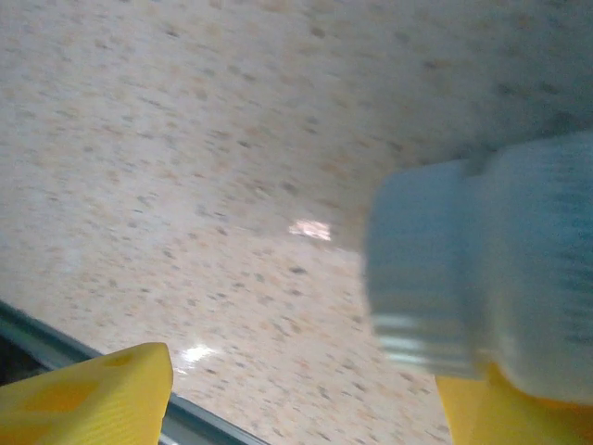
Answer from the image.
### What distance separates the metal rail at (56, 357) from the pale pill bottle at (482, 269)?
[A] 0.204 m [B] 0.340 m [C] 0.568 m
[B]

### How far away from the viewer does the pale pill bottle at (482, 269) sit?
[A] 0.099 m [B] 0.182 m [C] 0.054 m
[C]

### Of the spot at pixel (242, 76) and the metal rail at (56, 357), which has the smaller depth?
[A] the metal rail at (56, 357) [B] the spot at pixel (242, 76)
[B]

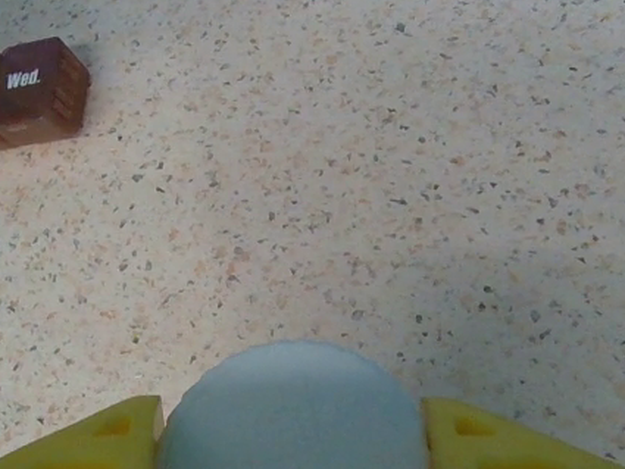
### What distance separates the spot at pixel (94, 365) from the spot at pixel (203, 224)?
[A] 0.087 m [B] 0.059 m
[B]

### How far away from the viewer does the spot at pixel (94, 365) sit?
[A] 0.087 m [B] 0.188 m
[B]

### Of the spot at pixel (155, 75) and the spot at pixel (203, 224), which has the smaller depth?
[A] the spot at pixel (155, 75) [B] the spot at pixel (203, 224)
[B]

